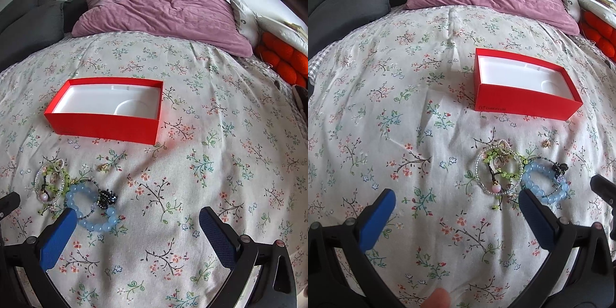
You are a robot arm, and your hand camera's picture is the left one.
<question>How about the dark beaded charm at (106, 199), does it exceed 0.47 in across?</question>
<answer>yes</answer>
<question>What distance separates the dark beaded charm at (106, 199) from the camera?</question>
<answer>I'd say 181 mm.</answer>
